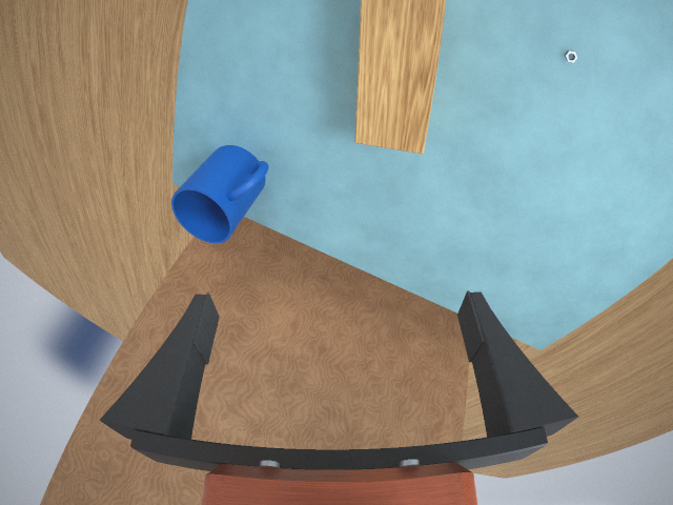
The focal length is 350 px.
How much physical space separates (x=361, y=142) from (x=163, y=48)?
46.96 inches

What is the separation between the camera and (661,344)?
1385 mm

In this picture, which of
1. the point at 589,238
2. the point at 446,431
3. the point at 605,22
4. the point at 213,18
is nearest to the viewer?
the point at 605,22

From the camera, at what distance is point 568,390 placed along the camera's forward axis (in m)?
1.965

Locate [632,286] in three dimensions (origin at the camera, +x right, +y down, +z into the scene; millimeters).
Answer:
(408, 47, 352)

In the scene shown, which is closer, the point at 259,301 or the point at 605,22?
the point at 605,22

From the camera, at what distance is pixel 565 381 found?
1.883 meters

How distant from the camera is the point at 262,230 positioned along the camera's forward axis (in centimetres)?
74.6

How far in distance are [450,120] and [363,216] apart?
15.6 cm

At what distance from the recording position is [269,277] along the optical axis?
683mm

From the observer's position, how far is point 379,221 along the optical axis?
403mm

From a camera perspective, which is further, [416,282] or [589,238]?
[416,282]

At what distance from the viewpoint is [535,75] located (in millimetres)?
235

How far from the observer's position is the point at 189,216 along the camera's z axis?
1.231 feet

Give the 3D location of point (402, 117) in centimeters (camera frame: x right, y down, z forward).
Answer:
(5.2, -10.6, 25.4)

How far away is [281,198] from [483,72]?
270mm

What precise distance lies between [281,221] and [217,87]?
7.46 inches
